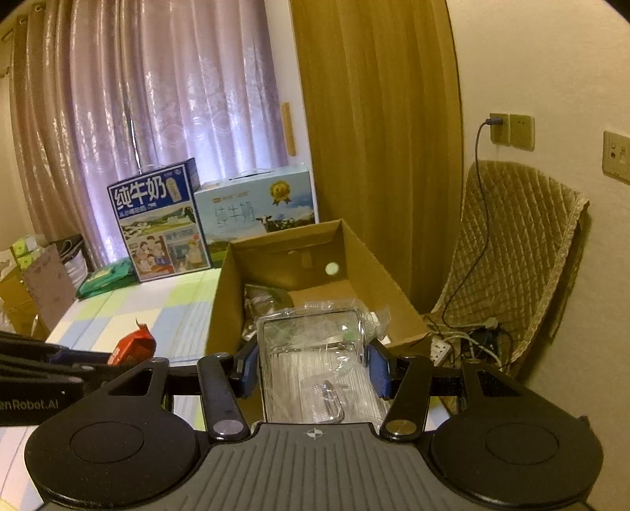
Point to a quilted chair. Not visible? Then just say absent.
(512, 251)
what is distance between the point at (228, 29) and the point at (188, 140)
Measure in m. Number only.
0.671
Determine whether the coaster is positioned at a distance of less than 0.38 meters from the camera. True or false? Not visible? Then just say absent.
absent
